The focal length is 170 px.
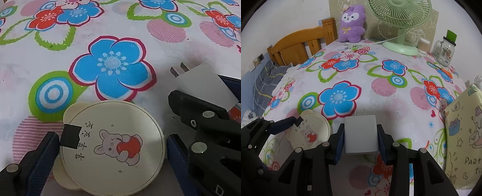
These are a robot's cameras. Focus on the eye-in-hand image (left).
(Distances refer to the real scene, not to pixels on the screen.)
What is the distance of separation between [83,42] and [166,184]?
0.169 metres

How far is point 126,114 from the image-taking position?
0.124 meters

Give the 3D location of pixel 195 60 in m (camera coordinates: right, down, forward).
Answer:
(0.087, -0.042, 0.178)

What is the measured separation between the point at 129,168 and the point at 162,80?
0.091 metres

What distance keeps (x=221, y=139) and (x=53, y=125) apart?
0.121 meters

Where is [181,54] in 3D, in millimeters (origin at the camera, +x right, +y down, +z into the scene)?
(70, -49, 182)

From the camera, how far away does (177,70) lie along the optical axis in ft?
0.549

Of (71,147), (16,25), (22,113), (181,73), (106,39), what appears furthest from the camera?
(16,25)

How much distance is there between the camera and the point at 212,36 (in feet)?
0.678

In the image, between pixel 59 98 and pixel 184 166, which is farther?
pixel 59 98

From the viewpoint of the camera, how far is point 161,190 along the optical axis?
0.354 feet

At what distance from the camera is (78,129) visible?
4.57 inches

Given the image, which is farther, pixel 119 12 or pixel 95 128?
pixel 119 12

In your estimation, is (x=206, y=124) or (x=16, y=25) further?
(x=16, y=25)

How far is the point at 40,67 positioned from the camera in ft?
0.547

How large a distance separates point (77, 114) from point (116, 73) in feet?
0.200

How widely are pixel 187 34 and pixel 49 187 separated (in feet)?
0.763

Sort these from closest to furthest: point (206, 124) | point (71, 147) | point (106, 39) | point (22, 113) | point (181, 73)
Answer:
point (206, 124), point (71, 147), point (22, 113), point (181, 73), point (106, 39)

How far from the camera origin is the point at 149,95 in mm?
151

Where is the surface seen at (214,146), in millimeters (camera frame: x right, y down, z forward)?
(42, 22, 65)

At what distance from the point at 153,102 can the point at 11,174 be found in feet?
0.397

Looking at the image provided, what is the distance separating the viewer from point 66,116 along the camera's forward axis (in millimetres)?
122

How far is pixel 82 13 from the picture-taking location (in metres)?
0.227
